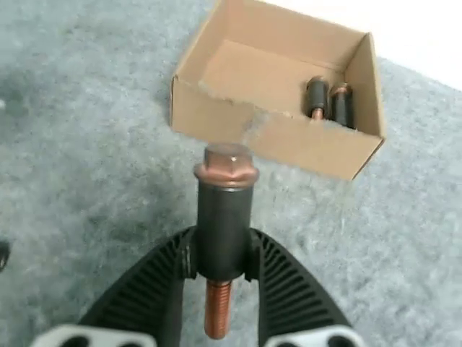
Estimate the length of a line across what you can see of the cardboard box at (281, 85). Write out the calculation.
Physical size ≈ 14.8 cm
Opposite edges: (183, 57), (381, 114)
Size in the image = √((381 - 183)² + (114 - 57)²) = 206 px
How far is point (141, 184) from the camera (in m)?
0.222
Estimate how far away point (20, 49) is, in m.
0.280
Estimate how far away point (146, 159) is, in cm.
23.5
